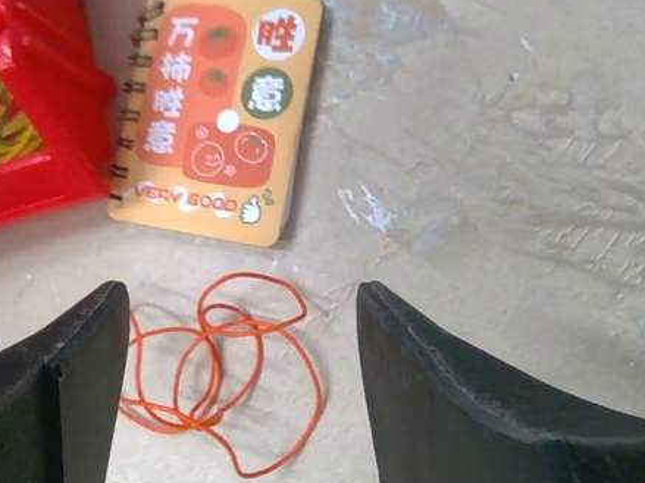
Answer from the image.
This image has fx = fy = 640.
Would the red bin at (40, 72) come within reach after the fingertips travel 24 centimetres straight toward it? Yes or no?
Yes.
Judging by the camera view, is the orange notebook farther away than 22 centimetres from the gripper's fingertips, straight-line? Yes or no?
No.
